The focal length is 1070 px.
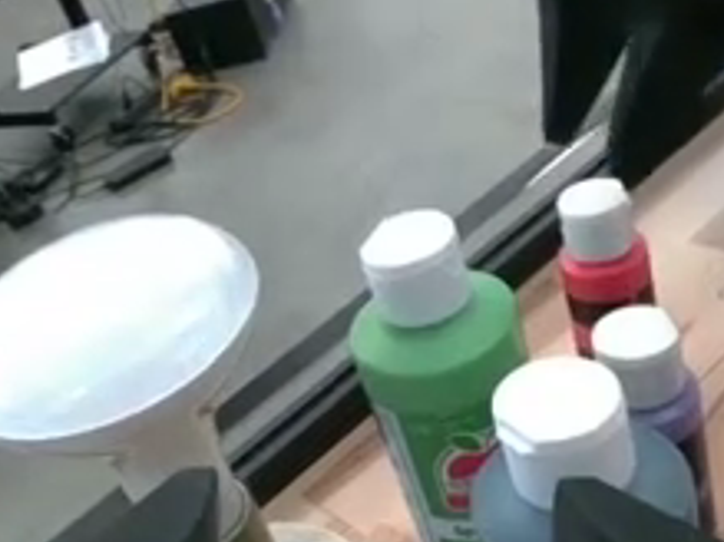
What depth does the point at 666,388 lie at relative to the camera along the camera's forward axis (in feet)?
1.094

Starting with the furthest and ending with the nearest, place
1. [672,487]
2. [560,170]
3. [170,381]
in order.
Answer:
1. [560,170]
2. [170,381]
3. [672,487]

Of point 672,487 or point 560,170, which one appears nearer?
point 672,487

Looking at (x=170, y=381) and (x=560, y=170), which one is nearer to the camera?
(x=170, y=381)

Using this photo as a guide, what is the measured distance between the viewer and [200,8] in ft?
10.662

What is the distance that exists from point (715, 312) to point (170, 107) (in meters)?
2.845

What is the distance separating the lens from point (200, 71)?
3.331 meters

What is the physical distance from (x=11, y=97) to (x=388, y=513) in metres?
3.152

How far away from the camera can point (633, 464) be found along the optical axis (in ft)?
0.764

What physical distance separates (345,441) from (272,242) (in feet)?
6.296

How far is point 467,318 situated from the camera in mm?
300

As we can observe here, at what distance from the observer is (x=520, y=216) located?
22.44 inches

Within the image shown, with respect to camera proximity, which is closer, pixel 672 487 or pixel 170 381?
pixel 672 487

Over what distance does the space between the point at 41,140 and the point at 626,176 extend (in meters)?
3.038

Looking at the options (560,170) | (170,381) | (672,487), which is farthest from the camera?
(560,170)

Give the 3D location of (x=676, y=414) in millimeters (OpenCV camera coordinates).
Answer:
(97, 45, 338)

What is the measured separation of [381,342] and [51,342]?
0.303 ft

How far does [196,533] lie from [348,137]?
2647 mm

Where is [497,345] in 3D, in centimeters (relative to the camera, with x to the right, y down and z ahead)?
(3.6, 2.1, 29.6)

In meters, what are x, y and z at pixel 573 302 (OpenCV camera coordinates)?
(0.082, 0.013, 0.426)

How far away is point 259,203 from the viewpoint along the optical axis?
2569mm

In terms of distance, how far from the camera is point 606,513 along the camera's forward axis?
96 mm

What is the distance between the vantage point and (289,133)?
2.832 meters
